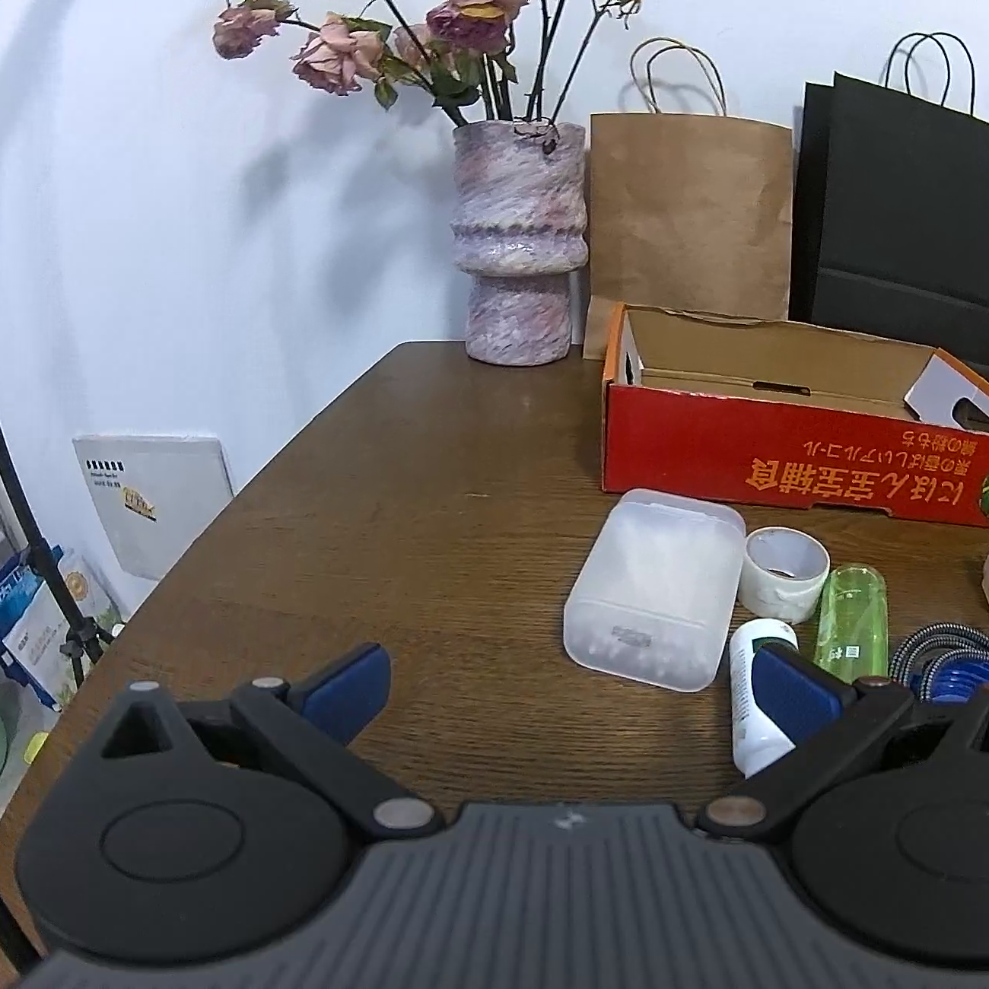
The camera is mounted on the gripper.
Question: How does the translucent plastic box at (653, 596) compare with the black paper bag at (915, 197) in distance from the camera? Answer closer or farther.
Answer: closer

Question: The brown paper bag at (687, 194) is fixed. To meet it, should the cardboard box at (775, 413) go farther from the camera or closer to the camera? Reply with one of those two words.
Answer: farther

Question: To get to the tape roll, which way along the depth axis does the black paper bag at (915, 197) move, closer to the camera or farther from it?
Answer: closer

Question: Which horizontal direction in the frame leads the translucent plastic box at (653, 596) to the black paper bag at (915, 197)?
Answer: right

Question: Suppose the fingers open to 0.03 metres. Is the translucent plastic box at (653, 596) narrow enough to slip between them? (Y/N)
Answer: N

Question: To get to the brown paper bag at (687, 194) in this view, which way must the black paper bag at (915, 197) slide, left or right?
Answer: left

Question: If the black paper bag at (915, 197) were slid to the translucent plastic box at (653, 596), which way would it move in the image, down or up?
Answer: down

